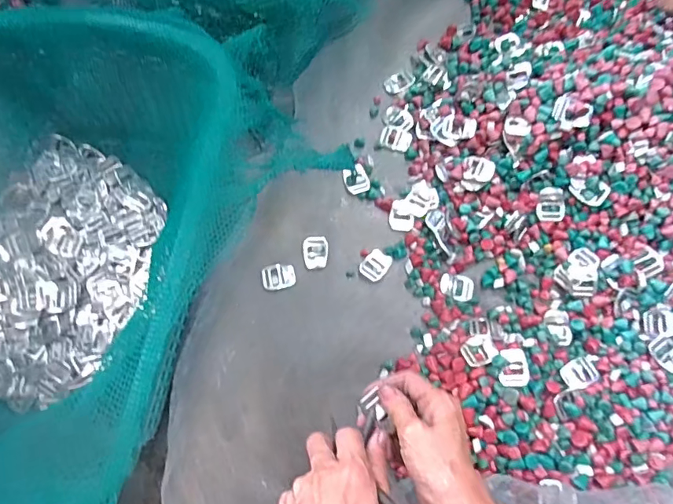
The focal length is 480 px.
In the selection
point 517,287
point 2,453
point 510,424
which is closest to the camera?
point 2,453

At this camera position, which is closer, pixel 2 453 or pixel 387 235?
pixel 2 453

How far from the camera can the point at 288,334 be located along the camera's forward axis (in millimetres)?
541

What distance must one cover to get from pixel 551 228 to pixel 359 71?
12.63 inches

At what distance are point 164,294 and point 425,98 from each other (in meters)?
0.403

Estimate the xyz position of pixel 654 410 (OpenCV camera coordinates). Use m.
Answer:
(0.337, 0.168, 0.521)

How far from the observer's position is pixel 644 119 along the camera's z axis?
0.540 metres

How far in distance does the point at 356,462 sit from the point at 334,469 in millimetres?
17

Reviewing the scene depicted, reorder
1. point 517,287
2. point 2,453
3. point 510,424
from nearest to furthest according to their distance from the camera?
point 2,453
point 510,424
point 517,287

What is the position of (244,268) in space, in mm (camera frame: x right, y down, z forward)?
(-108, 19, 559)

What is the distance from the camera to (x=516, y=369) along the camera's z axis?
1.716 ft

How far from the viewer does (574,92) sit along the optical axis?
1.834 feet

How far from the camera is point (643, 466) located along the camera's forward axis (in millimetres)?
501

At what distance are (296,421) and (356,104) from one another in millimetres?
408

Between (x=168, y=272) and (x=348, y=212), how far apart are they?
0.226 meters

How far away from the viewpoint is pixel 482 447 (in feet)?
1.654

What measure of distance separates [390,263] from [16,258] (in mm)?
425

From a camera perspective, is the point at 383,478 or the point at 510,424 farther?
the point at 510,424

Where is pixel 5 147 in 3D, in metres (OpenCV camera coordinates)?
(-0.401, -0.127, 0.563)

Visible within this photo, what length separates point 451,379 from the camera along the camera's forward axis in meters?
0.528

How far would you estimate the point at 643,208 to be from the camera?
554mm

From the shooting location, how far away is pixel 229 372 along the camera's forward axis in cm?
51.5
